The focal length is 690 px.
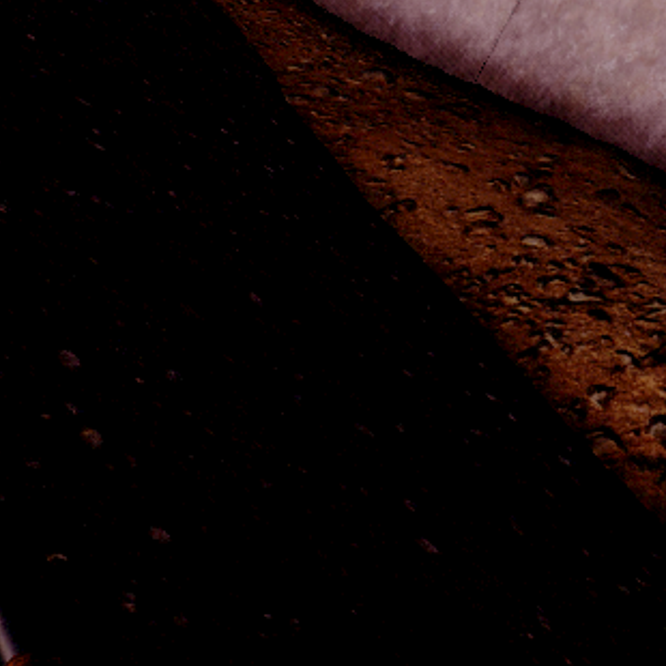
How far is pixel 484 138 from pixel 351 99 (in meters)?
0.96

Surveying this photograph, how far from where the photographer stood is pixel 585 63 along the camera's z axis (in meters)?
4.82

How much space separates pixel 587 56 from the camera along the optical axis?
15.8 feet

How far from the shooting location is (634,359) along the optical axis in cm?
271

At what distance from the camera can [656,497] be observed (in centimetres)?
228

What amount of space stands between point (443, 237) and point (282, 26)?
330 centimetres

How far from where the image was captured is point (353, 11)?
6.34 meters

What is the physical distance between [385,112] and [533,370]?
246 centimetres

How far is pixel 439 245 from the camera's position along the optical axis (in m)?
3.36

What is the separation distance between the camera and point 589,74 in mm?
4794

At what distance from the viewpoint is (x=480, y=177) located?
3829 mm

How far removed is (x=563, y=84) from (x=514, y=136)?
2.83ft

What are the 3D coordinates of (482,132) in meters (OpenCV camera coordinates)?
(0.96, -1.24, 4.45)

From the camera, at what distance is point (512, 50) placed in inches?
205

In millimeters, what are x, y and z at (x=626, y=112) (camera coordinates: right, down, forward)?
(1950, -1430, 4614)

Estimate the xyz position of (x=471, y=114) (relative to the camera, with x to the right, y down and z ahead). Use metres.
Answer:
(0.94, -1.42, 4.70)
